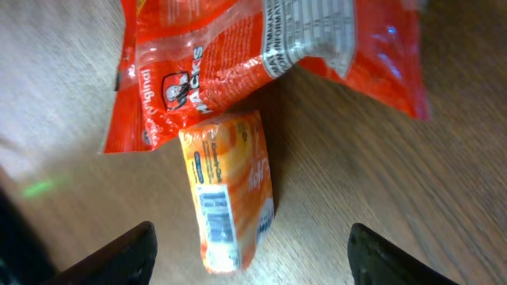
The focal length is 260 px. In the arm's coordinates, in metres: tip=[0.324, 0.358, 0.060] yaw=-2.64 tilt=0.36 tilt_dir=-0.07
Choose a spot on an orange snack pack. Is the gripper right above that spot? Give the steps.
Orange snack pack: pixel (224, 142)
Going straight down, the gripper lands at: (285, 173)
Offset right in the image ≈ -0.019 m
Offset up in the image ≈ 0.029 m
Image right, in the arm's axes = (cos(yaw), sin(yaw)) = (cos(-2.64), sin(-2.64)) = (-0.877, -0.481)
Image up, in the arm's axes = (-sin(yaw), cos(yaw)) = (0.481, -0.877)
Move = offset right * image right + offset up * image up = -0.019 * (-0.877, -0.481) + 0.029 * (0.481, -0.877) = (0.031, -0.016) m
New position = tip + move = (0.324, 0.358) + (0.031, -0.016) = (0.355, 0.342) m
Length of the move = sqrt(0.031^2 + (-0.016)^2) = 0.035 m
Lined up (within 0.02 m)? 0.035 >= 0.02, so no
